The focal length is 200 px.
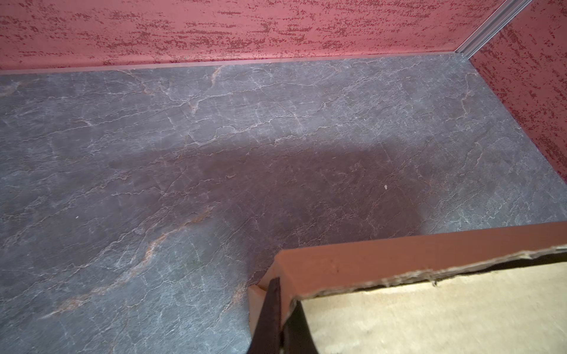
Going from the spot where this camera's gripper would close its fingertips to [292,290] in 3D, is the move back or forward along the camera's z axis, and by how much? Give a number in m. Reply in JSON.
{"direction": "back", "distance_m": 0.025}

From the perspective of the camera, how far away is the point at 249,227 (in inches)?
10.47

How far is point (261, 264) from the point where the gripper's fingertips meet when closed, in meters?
0.167

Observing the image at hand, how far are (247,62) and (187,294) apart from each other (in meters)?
0.363

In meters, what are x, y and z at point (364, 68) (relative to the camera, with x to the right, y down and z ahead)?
(0.186, -0.223, 0.445)

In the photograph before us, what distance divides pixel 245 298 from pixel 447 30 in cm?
72.8

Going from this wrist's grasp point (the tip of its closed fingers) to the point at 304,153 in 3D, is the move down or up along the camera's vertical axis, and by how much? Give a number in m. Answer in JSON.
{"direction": "up", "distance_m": 0.085}

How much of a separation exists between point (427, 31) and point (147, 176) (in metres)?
0.675

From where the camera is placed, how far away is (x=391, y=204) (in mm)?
326

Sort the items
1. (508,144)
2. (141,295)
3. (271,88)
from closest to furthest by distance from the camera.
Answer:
(141,295)
(271,88)
(508,144)

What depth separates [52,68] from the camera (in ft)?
0.979

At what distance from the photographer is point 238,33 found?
35.6cm

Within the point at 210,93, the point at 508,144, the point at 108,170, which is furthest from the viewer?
the point at 508,144

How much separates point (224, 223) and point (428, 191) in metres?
0.348

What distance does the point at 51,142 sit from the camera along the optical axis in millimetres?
255

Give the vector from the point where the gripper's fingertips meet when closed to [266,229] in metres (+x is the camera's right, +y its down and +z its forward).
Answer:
(-0.020, 0.018, 0.174)

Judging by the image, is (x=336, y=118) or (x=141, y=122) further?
(x=336, y=118)

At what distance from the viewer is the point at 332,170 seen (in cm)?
32.8

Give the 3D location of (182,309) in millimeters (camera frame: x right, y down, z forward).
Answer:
(-109, 138, 219)

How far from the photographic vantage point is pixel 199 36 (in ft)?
1.120

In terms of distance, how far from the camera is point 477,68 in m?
0.590

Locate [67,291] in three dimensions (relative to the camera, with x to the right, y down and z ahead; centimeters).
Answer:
(-22.0, 11.2, 20.5)

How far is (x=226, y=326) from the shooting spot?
22.1cm

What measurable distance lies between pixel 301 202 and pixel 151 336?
0.221m

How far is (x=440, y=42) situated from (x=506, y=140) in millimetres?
291

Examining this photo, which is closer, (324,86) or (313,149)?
(313,149)

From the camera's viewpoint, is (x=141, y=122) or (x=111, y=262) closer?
(x=111, y=262)
